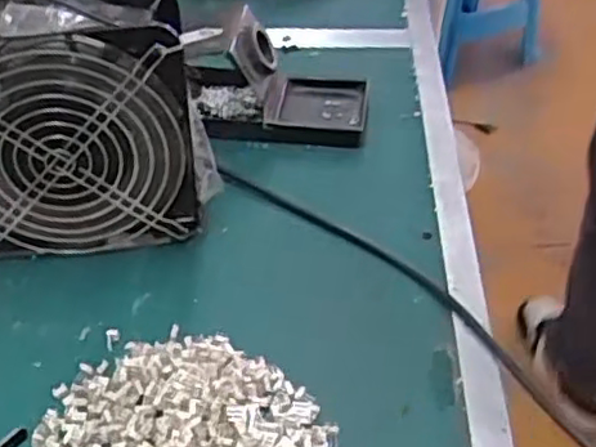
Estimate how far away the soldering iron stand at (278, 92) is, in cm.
57.7
